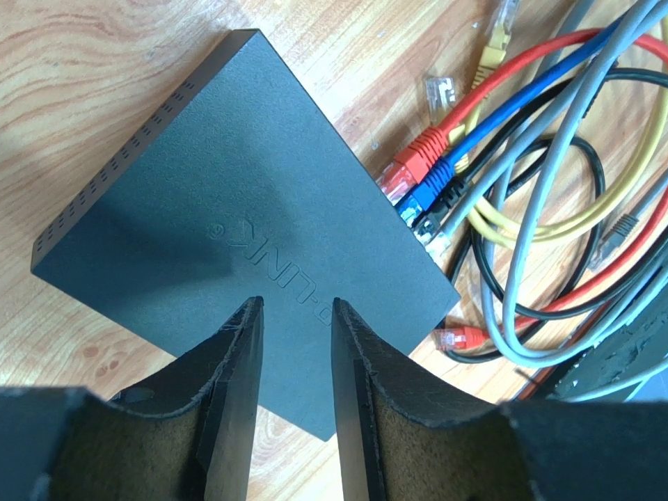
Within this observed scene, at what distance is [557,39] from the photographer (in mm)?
207

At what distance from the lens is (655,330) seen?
426 mm

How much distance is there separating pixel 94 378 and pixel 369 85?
0.540 ft

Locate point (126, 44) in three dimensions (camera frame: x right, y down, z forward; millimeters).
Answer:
(-66, -65, 138)

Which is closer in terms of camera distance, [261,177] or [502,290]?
[261,177]

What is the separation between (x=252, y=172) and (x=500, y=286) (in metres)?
0.17

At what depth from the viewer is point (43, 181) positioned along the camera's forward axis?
0.459 ft

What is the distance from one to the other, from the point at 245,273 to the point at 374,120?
0.292ft

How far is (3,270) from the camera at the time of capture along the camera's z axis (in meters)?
0.14

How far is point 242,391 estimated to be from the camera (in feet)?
0.30

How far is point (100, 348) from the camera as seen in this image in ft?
0.56

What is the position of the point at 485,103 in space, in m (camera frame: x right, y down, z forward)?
(0.071, -0.070, 0.219)

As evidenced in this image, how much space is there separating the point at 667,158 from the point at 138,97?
0.35 metres

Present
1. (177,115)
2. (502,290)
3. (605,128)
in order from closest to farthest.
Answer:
(177,115) < (502,290) < (605,128)

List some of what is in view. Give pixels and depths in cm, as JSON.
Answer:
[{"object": "flat black box", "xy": [245, 218], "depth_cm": 15.0}]

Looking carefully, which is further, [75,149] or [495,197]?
[495,197]

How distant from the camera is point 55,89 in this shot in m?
0.13

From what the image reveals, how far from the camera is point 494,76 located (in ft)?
0.66
